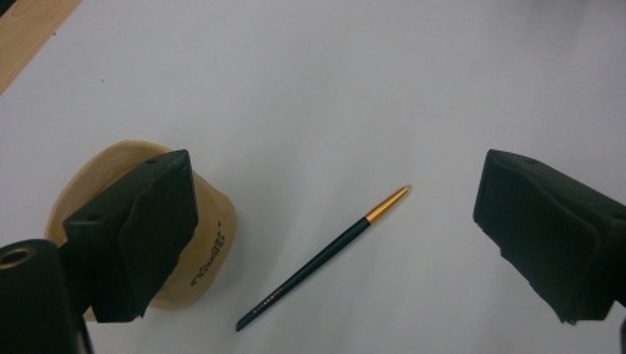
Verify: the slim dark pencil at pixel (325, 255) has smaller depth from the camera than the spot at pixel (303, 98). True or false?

true

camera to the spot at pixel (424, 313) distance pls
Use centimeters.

20.1

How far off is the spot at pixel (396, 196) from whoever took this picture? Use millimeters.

225

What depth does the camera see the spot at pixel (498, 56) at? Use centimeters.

25.9

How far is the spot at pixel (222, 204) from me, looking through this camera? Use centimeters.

20.3

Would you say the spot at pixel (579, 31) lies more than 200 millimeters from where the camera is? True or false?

true

